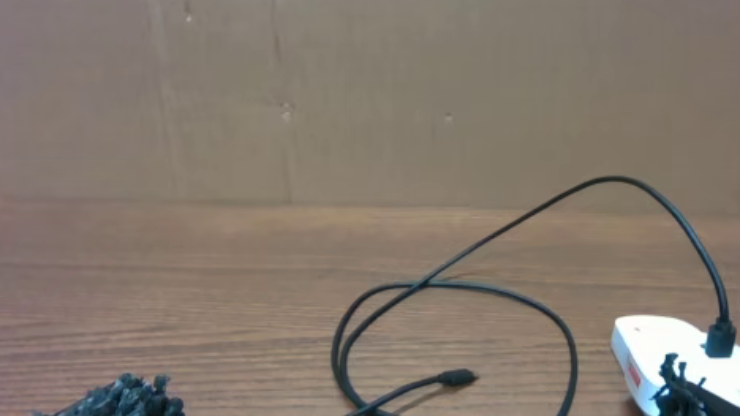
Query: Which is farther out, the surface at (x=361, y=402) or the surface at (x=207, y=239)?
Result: surface at (x=207, y=239)
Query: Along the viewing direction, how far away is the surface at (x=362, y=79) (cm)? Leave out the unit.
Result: 59.5
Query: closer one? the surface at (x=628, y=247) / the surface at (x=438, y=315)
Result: surface at (x=438, y=315)
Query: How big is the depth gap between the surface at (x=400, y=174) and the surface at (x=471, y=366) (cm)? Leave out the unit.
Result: 25.8
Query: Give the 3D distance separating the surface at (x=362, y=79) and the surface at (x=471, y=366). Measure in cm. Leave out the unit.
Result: 35.5
